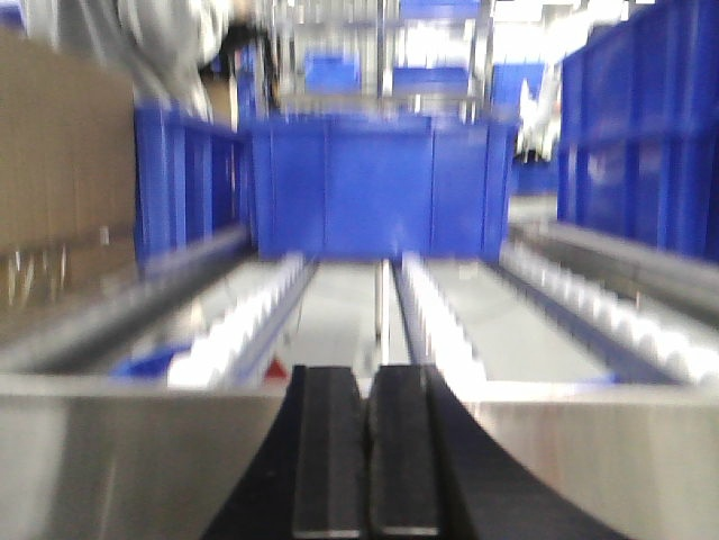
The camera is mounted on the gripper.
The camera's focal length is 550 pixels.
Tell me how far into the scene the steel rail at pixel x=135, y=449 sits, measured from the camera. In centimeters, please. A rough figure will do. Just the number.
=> 21
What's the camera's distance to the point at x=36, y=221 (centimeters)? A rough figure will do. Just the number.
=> 44
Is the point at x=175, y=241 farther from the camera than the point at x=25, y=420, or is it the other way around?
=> point at x=175, y=241
